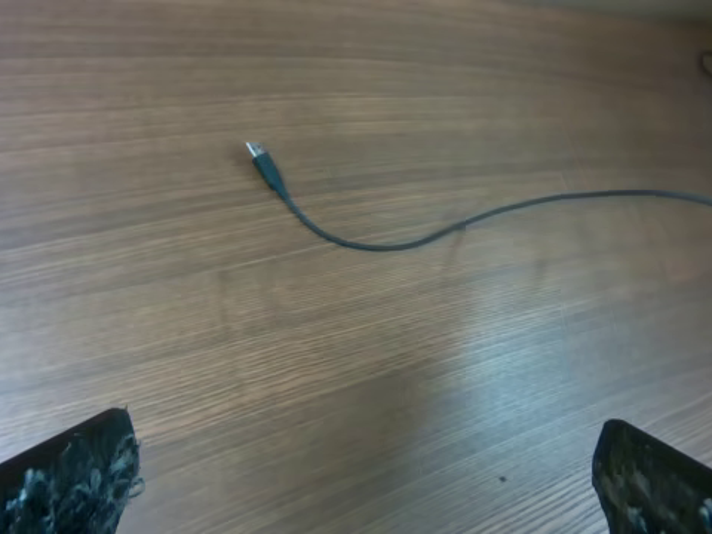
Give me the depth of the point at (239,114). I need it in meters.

0.394 meters.

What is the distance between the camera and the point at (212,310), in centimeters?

33.5 centimeters.

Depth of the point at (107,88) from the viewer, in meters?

0.360 meters.

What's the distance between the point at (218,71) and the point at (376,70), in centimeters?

15.1 centimeters.

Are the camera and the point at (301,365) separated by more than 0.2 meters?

Yes.

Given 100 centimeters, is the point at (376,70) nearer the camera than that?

Yes.

